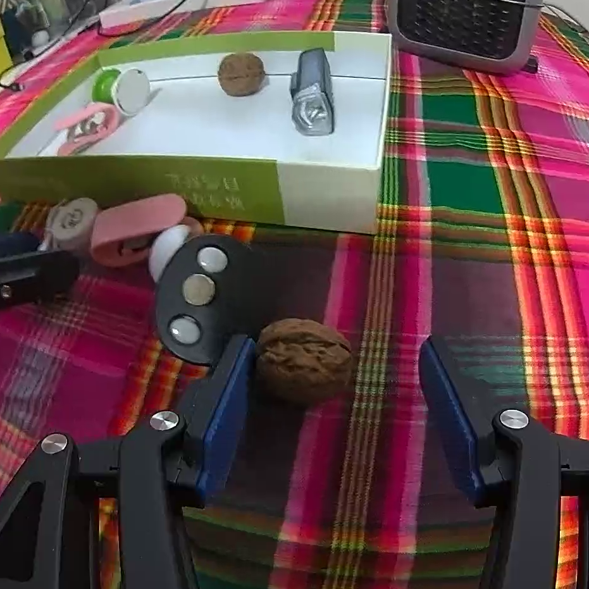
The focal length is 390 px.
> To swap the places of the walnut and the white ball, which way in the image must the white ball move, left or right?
right
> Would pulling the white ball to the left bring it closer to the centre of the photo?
no
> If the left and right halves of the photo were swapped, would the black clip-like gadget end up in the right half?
yes
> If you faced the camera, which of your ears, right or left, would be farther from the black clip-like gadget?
left
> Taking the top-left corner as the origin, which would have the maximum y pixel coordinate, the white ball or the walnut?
the walnut
